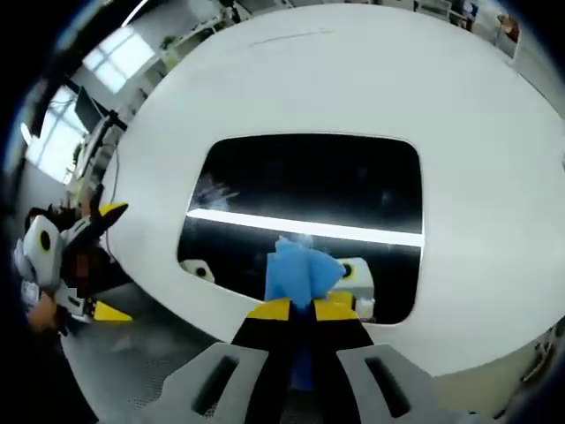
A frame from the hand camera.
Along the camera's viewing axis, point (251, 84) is 250 mm out.
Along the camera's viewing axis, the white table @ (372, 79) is 190 mm out.
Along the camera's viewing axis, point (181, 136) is 259 mm out.
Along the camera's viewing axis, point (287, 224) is 156 mm out.
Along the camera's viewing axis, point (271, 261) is 116 mm out.
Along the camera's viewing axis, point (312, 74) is 220 mm out.
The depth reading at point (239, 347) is 60 mm.
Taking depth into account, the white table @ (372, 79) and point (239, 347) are 304 mm apart.
